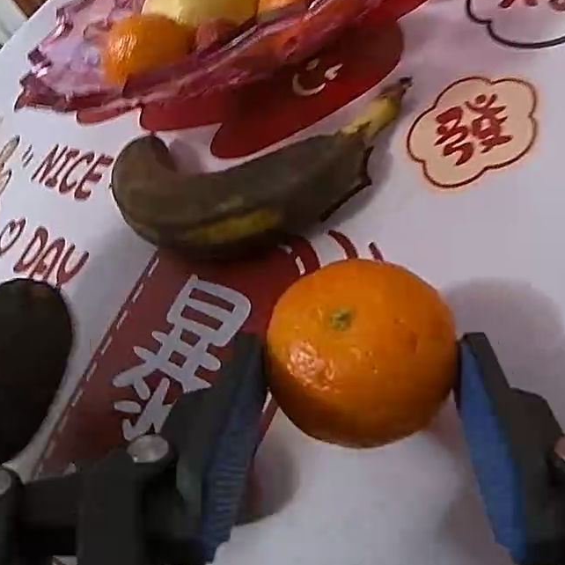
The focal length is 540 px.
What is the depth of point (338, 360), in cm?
10.5
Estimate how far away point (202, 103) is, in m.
0.283
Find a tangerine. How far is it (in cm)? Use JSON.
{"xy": [359, 340], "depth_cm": 10.7}
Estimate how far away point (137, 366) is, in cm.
19.0
